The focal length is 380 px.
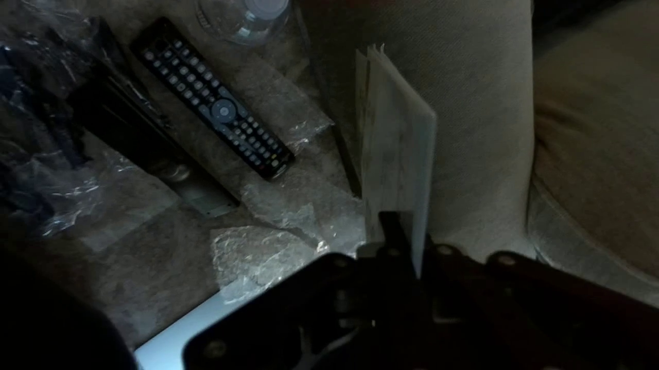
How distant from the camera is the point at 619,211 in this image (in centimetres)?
43.4

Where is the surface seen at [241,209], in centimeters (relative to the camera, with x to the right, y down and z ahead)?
(-11.4, 2.8, 47.8)

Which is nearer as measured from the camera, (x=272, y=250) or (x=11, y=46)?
(x=11, y=46)

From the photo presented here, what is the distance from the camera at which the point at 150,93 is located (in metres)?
0.394

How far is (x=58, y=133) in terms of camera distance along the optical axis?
336 millimetres

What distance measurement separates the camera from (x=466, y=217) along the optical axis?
1.530ft

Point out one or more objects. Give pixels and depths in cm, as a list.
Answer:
- black pale-buttoned remote control (212,97): 39.6 cm

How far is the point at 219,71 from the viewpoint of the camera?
412mm

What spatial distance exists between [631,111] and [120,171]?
64.6 cm

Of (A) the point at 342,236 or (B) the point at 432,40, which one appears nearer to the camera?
(B) the point at 432,40

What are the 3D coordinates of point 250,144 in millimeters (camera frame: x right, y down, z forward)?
(-93, -49, 431)

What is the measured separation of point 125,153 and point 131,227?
0.107 metres

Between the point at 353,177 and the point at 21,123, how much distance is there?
0.368 m

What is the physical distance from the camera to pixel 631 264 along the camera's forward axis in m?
0.415

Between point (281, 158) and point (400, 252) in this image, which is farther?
point (281, 158)

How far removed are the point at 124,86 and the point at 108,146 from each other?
0.216 feet

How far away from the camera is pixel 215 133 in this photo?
0.438 m

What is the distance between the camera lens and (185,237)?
46.4cm
